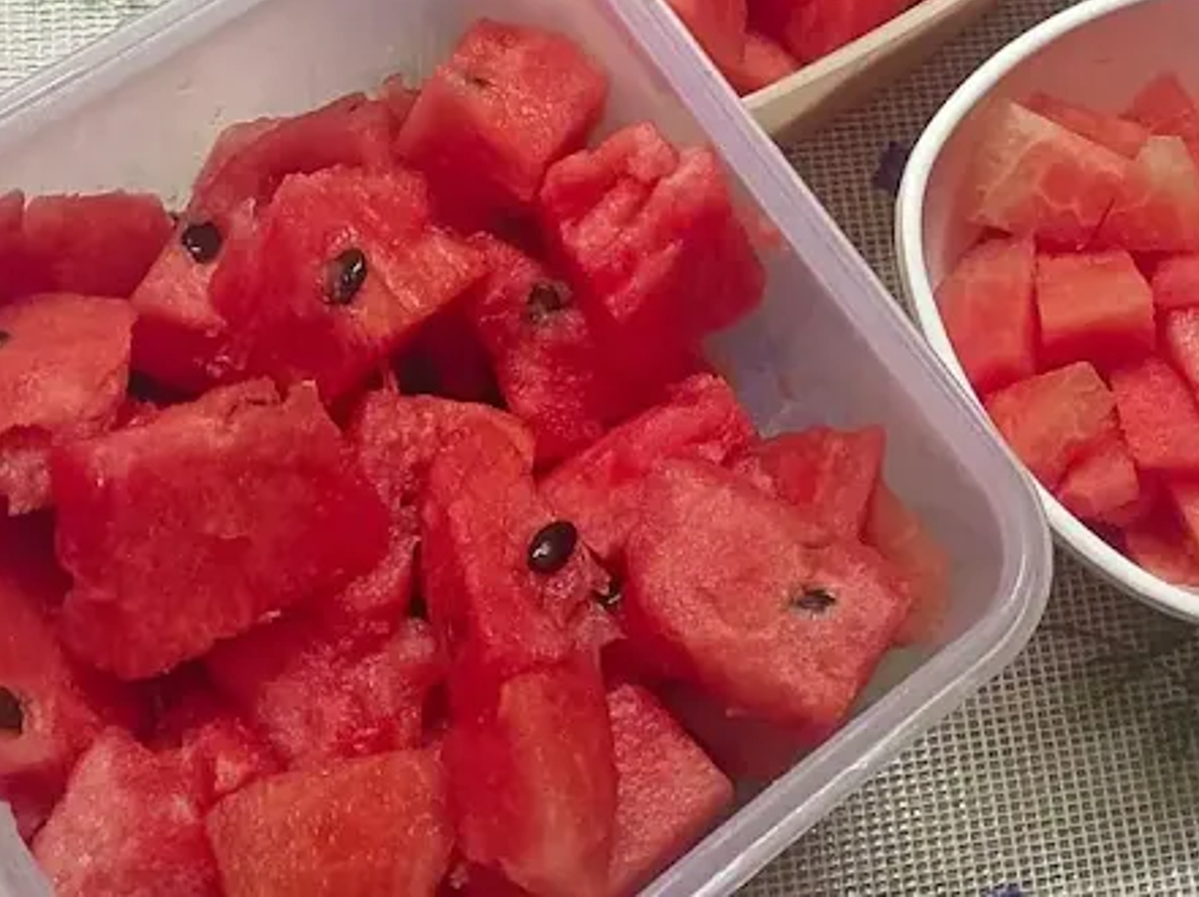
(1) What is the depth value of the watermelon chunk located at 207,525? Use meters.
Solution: 0.490 meters.
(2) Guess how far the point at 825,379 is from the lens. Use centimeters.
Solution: 55.0 centimeters.
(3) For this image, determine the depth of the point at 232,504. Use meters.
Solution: 0.491 meters.
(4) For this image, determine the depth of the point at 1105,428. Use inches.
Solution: 22.3 inches.
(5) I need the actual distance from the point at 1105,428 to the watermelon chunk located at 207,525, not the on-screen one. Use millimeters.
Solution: 182 millimeters.
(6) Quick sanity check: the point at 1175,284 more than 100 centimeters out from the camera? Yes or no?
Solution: No.
